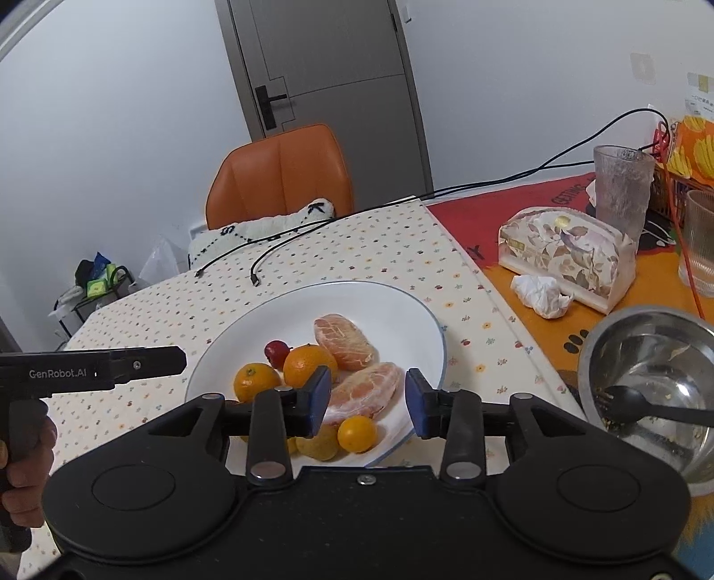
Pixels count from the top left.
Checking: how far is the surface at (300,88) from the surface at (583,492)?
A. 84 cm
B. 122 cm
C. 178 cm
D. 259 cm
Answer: C. 178 cm
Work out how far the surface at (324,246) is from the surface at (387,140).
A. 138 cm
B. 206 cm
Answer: A. 138 cm
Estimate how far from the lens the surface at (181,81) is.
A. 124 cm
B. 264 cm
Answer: A. 124 cm
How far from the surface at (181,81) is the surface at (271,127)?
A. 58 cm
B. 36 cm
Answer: A. 58 cm
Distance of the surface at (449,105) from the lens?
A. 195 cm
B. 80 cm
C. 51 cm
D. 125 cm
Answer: D. 125 cm
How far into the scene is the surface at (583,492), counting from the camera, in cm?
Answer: 4 cm
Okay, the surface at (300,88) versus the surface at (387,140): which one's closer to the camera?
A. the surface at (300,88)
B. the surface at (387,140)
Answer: A. the surface at (300,88)
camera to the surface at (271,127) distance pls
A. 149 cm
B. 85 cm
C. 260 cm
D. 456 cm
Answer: A. 149 cm
